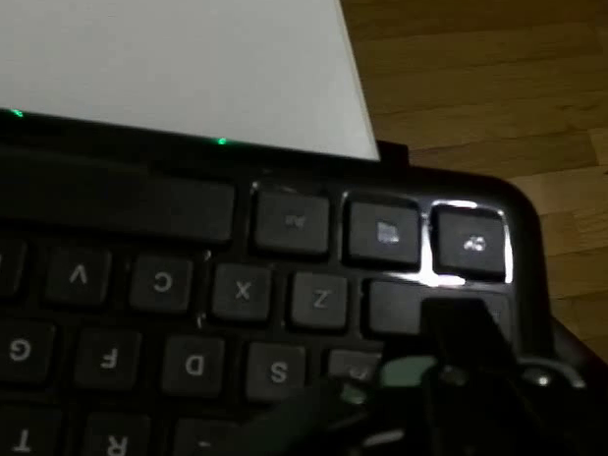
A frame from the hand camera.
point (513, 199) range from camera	20.1 cm
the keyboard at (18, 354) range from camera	16.0 cm
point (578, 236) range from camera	106.5 cm
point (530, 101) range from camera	112.8 cm
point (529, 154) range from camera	109.7 cm
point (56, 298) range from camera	16.6 cm
